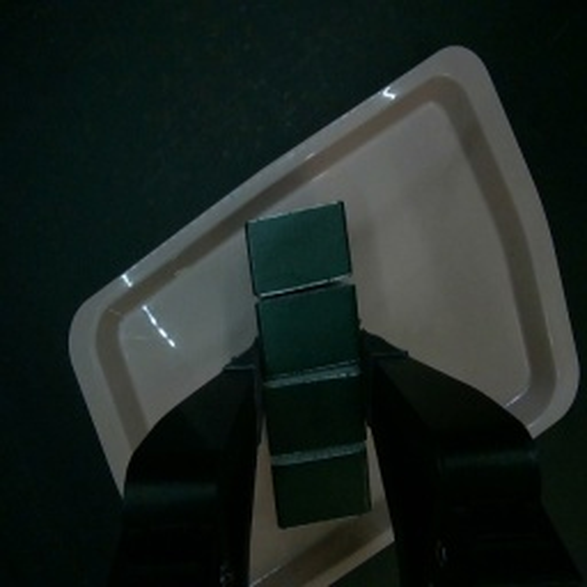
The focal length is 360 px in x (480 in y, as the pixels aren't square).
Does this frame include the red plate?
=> No
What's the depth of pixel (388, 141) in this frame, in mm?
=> Its depth is about 171 millimeters.
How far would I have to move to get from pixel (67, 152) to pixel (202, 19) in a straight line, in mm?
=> They're about 82 millimeters apart.
